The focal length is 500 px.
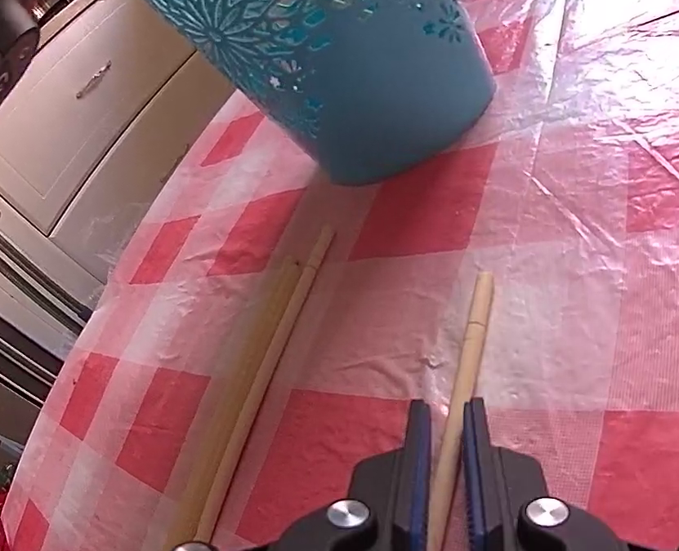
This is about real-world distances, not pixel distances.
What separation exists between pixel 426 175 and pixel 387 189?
1.9 cm

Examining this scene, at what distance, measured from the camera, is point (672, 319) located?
103 millimetres

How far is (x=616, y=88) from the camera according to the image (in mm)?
167

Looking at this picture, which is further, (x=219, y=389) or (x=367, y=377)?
(x=219, y=389)

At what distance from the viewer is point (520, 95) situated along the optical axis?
0.203 meters

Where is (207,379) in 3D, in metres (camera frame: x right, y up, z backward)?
(-0.061, -0.045, -0.217)

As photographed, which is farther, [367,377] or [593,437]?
[367,377]

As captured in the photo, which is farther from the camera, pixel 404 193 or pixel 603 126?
pixel 404 193

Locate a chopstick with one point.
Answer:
[473, 327]

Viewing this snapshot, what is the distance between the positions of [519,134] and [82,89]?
125.2 cm

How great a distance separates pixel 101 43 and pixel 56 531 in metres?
1.274

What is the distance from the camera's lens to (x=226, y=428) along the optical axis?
18.6 cm

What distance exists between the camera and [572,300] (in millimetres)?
127

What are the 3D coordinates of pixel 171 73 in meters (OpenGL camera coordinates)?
(-0.504, 0.569, -1.311)

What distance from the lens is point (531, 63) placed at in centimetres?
21.5

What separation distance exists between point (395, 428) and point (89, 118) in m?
1.269

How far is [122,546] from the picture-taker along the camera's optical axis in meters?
0.184

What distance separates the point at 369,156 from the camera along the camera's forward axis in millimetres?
216
